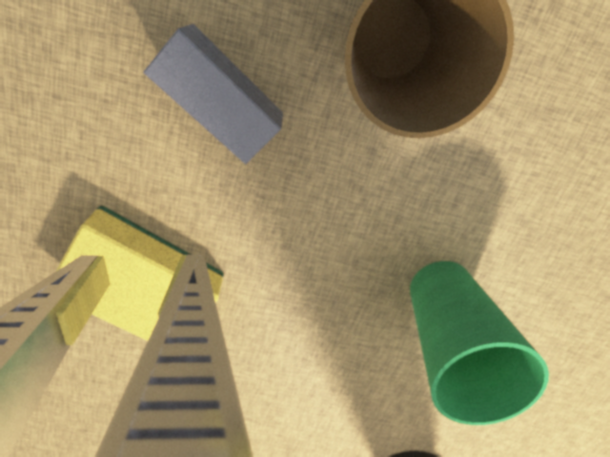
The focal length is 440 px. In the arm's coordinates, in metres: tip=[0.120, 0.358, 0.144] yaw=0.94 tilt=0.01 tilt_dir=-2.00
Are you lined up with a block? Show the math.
Block: pixel (215, 92)
Where the gripper would land: (230, 111)
Gap right in the image ≈ -0.008 m
Gap up in the image ≈ 0.011 m
Image right, in the arm's axes = (cos(yaw), sin(yaw)) = (cos(0.94), sin(0.94)) = (0.590, 0.808)
Image up, in the arm's axes = (-sin(yaw), cos(yaw)) = (-0.808, 0.590)
Move = gap right × image right + gap up × image up = -0.008 × (0.590, 0.808) + 0.011 × (-0.808, 0.590) = (-0.014, 0.000) m
New position = tip + move = (0.120, 0.358) + (-0.014, 0.000) = (0.106, 0.358) m
Distance to move = √((-0.014)² + 0.000²) = 0.014 m
Lined up (within 0.02 m)? 0.014 < 0.02, so yes
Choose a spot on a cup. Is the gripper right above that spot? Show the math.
Cup: pixel (427, 62)
Where the gripper would land: (230, 111)
Gap right in the image ≈ 0.125 m
Gap up in the image ≈ 0.026 m
Image right, in the arm's axes = (cos(yaw), sin(yaw)) = (cos(0.94), sin(0.94)) = (0.590, 0.808)
Image up, in the arm's axes = (-sin(yaw), cos(yaw)) = (-0.808, 0.590)
Move = gap right × image right + gap up × image up = 0.125 × (0.590, 0.808) + 0.026 × (-0.808, 0.590) = (0.053, 0.116) m
New position = tip + move = (0.120, 0.358) + (0.053, 0.116) = (0.173, 0.474) m
Distance to move = √(0.053² + 0.116²) = 0.128 m
Lined up (within 0.02 m)? 0.128 ≥ 0.02, so no
